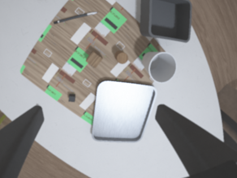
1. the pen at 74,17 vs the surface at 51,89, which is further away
the surface at 51,89
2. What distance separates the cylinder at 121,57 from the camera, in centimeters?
37.7cm
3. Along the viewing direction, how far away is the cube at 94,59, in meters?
0.374m
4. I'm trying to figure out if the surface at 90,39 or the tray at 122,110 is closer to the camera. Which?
the surface at 90,39
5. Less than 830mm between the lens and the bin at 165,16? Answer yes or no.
yes
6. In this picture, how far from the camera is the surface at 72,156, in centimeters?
55.1cm
